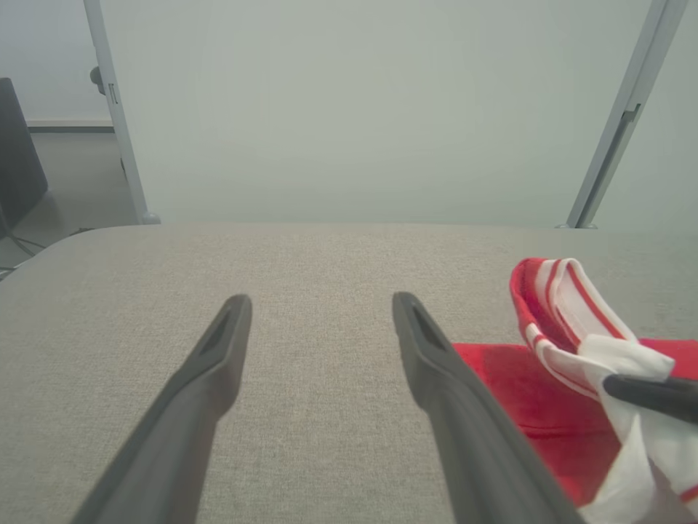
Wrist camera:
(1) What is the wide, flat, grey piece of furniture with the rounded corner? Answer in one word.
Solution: Table
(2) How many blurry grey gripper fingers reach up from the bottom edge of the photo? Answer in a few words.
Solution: Two gripper fingers
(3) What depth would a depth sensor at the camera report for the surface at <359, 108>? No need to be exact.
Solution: Its depth is about 70 centimeters.
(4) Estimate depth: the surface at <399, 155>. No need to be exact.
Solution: It's roughly 75 centimeters from the lens.
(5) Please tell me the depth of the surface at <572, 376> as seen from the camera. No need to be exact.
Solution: That's 19 centimeters.
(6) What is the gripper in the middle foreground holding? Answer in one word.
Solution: Nothing
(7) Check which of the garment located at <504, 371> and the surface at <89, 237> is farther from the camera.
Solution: The surface at <89, 237>, it's more distant.
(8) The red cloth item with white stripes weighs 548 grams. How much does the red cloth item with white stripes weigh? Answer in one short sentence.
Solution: It weighs 548 grams.
